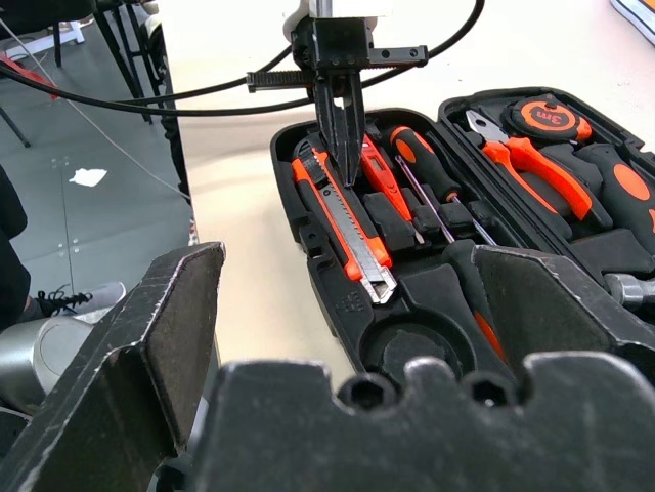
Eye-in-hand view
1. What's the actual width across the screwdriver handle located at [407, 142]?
About 21 millimeters.
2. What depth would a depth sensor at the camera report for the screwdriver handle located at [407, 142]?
About 323 millimeters.
